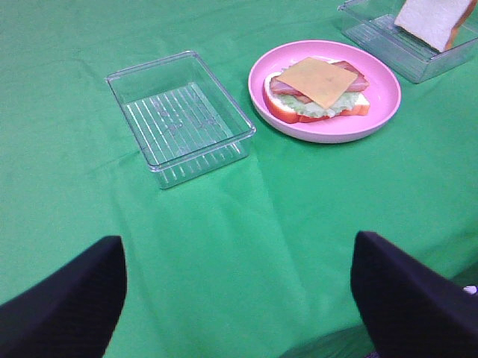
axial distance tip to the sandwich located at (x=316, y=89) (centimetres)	40
